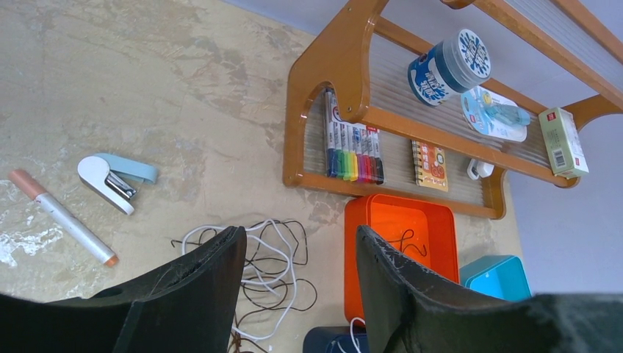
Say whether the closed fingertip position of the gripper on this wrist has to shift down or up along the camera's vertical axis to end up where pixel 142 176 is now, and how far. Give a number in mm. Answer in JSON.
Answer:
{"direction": "up", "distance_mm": 28}

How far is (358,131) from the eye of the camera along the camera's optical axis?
1.606 ft

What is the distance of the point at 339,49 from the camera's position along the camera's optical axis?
0.360m

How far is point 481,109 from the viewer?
459 millimetres

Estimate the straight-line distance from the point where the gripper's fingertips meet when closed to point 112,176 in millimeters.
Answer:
261

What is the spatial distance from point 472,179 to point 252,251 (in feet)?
1.654

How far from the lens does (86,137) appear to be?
1.088 feet

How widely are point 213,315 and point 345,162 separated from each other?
37.3 centimetres

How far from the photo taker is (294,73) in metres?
0.467

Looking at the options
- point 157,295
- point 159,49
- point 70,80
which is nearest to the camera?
point 157,295

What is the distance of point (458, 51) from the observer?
331 mm

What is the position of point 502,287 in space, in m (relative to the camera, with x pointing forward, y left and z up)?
(0.638, -0.381, -0.221)

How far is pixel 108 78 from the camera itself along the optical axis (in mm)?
355

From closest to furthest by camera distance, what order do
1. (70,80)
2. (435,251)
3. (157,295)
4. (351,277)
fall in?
(157,295) < (70,80) < (351,277) < (435,251)

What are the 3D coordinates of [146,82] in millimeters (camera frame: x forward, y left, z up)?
(375, 203, 116)

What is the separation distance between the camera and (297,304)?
1.355 feet

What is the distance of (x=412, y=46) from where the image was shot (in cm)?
40.0

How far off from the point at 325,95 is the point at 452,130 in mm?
190

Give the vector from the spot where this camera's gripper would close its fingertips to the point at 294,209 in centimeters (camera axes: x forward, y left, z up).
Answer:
(29.4, 2.2, -1.7)

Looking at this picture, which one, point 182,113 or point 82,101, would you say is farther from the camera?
point 182,113

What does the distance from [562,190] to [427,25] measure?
49.8 centimetres

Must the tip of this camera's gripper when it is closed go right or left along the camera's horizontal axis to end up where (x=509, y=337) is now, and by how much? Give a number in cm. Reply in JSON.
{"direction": "right", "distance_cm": 3.2}

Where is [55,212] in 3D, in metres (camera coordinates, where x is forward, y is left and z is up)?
(0.297, 0.248, -0.032)

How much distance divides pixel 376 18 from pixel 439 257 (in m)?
0.396

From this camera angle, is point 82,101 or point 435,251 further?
point 435,251

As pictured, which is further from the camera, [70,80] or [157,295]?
[70,80]

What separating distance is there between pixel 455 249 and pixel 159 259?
0.435 metres
